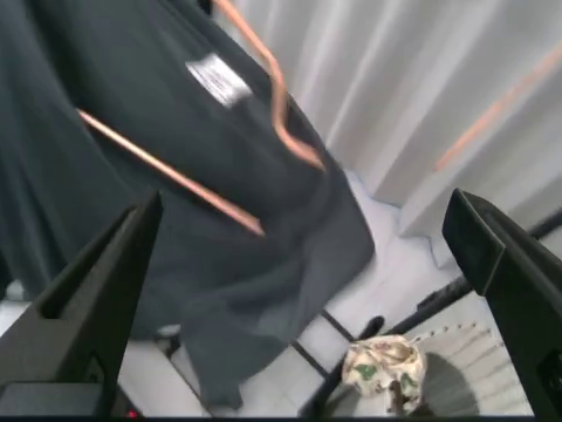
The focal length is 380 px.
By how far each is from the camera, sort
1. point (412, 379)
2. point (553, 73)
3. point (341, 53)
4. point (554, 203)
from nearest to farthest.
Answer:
1. point (412, 379)
2. point (553, 73)
3. point (554, 203)
4. point (341, 53)

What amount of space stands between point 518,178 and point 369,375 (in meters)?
0.755

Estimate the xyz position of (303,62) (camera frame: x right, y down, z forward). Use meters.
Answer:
(0.087, -0.563, 1.439)

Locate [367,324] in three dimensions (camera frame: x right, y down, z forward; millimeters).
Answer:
(278, 364, 1222)

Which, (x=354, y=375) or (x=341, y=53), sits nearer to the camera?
(x=354, y=375)

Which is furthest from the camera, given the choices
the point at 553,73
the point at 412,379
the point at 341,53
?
the point at 341,53

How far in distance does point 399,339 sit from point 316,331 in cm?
52.5

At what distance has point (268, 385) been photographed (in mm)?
1047

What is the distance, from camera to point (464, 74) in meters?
1.041

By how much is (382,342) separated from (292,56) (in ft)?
3.721

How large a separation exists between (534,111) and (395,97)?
41.5 cm

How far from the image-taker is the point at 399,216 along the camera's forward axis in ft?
4.849

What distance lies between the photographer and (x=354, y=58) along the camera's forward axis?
1.282 meters

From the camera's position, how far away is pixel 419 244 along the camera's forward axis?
1.447 metres

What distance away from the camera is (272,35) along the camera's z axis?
1397mm

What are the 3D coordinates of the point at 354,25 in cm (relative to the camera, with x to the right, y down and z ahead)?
(23.4, -59.3, 120.9)

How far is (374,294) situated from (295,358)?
364mm

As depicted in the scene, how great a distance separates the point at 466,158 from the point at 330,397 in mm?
795

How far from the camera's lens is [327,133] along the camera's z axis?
61.21 inches

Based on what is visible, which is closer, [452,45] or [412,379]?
[412,379]

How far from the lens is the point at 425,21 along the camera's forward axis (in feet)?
3.509

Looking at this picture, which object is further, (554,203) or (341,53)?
(341,53)

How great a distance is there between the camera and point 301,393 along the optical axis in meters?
1.056
